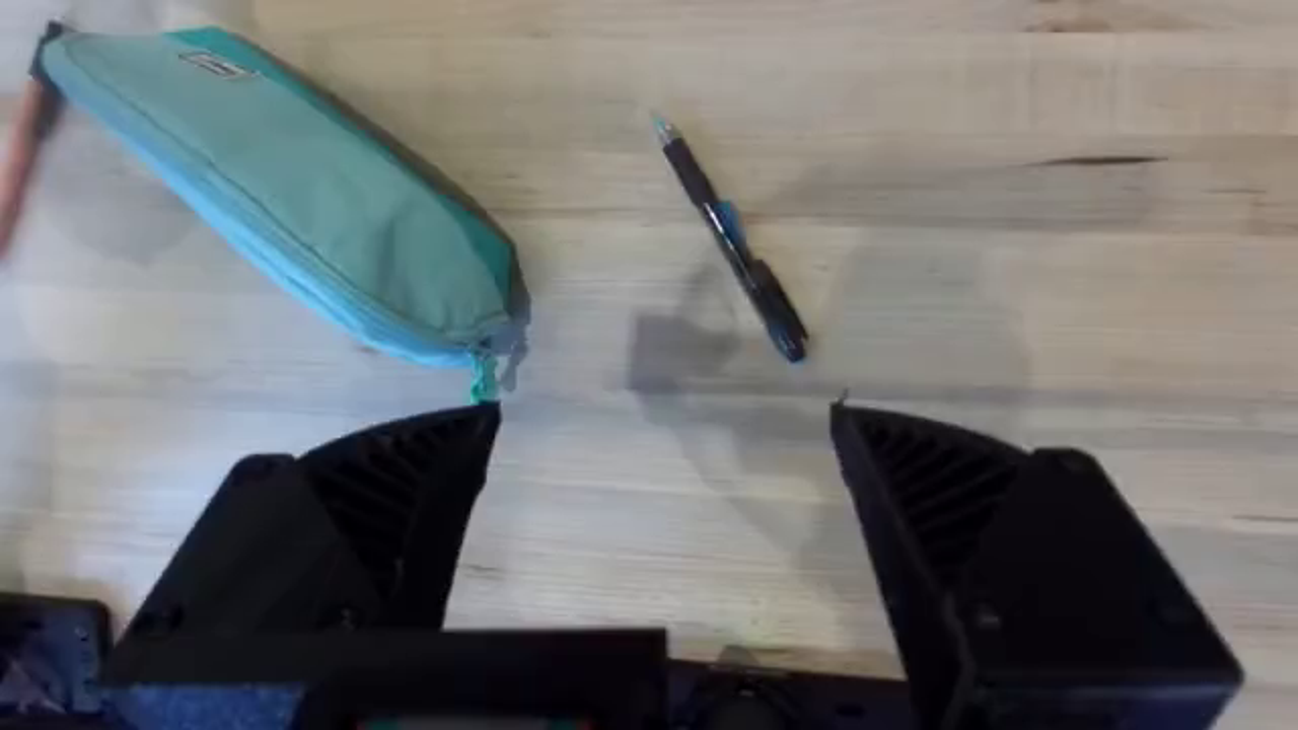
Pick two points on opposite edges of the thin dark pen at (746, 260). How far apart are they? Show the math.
Real size ~ 13.9 cm
Edge pixels: (665, 120), (802, 357)
Apparent size = sqrt((802 - 665)**2 + (357 - 120)**2) = 274 px
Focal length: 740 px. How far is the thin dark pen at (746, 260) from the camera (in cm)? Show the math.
Depth = focal length * real size / apparent size = 740 * 13.9 / 274 = 37.5 cm
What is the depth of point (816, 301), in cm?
38.2
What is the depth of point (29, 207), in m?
0.430
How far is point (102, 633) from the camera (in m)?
0.459
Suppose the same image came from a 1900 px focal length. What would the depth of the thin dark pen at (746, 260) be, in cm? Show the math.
Depth = focal length * real size / apparent size = 1900 * 13.9 / 274 = 96.4 cm
